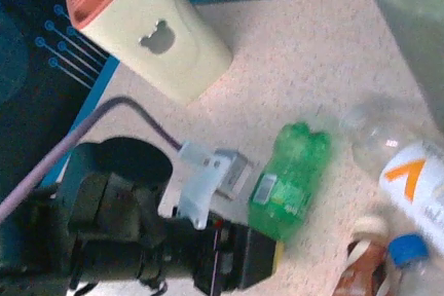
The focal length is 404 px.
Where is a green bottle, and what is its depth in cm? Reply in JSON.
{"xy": [289, 184], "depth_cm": 41.1}
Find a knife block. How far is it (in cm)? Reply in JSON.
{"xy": [150, 25], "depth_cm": 51.4}
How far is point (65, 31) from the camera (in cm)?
78.4
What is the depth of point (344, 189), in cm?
43.1
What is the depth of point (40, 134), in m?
0.791
